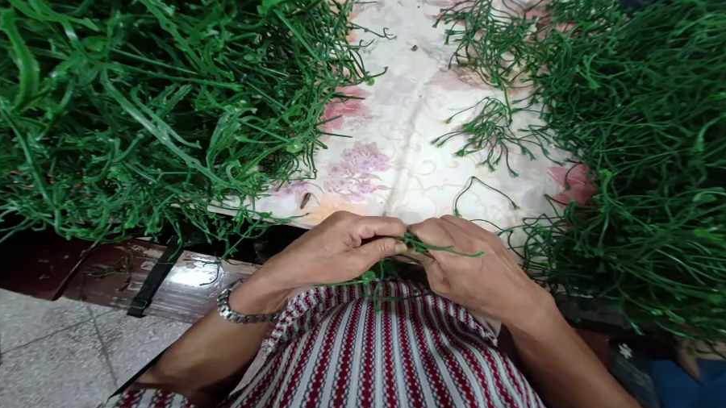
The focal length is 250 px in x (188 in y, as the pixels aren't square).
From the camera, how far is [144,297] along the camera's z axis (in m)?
0.533

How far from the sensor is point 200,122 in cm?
19.9

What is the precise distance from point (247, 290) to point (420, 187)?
0.210 meters

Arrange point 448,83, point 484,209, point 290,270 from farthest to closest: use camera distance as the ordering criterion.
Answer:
1. point 448,83
2. point 484,209
3. point 290,270

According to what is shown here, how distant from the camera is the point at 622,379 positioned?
2.011 ft

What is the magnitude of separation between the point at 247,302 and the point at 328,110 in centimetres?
28.2

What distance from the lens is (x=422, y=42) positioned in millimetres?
354

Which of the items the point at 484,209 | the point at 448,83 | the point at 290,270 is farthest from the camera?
the point at 448,83

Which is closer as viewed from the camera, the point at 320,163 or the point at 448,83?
the point at 320,163

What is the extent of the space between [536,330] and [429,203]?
0.168 metres

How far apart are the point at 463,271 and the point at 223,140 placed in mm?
212

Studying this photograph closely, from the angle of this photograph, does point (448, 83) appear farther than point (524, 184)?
Yes

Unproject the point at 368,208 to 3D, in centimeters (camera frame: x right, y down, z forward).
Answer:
(0.7, 0.6, 28.5)

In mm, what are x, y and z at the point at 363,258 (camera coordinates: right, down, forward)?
(1, 52, 184)

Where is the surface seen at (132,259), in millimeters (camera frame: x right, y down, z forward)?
(-473, 151, 559)

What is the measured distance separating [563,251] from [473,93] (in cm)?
27.8

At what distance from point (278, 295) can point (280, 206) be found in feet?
0.393

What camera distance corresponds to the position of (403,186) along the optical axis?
28.6 cm

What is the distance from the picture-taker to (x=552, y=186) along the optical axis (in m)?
0.294

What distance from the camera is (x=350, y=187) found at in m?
0.291

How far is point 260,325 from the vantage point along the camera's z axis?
0.743 feet

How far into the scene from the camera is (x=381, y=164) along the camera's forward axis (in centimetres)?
30.0

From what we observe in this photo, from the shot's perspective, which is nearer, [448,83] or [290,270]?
[290,270]
